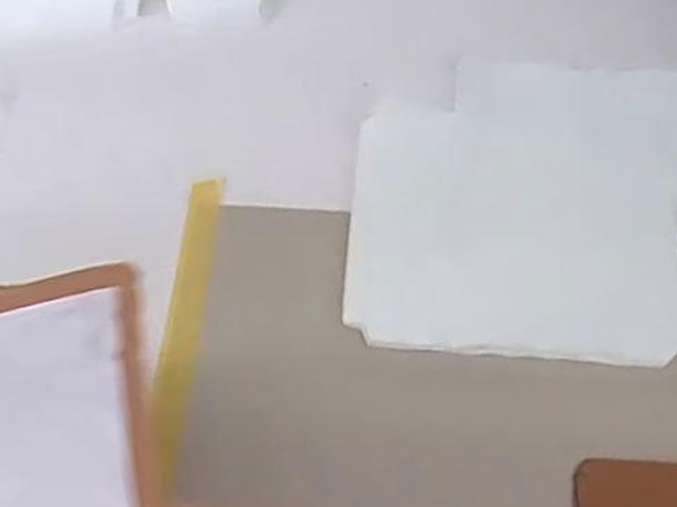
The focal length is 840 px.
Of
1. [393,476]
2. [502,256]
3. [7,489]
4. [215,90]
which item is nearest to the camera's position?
[7,489]

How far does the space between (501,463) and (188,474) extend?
133 mm

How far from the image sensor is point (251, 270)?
412 mm

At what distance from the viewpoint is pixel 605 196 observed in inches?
17.09

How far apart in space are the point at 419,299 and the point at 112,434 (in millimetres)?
183

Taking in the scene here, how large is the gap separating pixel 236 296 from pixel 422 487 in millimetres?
122

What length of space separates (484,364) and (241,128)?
186 mm

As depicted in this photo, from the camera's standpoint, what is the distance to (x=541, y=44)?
50.1 cm

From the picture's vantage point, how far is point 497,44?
0.50 m

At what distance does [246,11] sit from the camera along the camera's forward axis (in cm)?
49.6

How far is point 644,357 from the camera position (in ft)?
1.27

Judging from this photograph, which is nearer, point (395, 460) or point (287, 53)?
point (395, 460)

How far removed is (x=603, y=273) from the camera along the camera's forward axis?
1.356 ft

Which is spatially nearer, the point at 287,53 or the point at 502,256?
the point at 502,256

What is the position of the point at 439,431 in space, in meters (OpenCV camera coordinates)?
(0.044, 0.078, 0.372)

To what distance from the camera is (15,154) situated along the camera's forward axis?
0.45 metres

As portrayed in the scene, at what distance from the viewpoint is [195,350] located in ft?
1.26

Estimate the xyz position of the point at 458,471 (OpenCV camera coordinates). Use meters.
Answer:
(0.051, 0.093, 0.366)

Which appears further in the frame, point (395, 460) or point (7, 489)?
point (395, 460)

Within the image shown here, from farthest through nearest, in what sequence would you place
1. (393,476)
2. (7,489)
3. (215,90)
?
(215,90) → (393,476) → (7,489)

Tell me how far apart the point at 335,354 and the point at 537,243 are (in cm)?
11.9

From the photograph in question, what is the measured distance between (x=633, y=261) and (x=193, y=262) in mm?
217

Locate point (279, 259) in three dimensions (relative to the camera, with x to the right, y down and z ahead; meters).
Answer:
(-0.029, 0.003, 0.416)
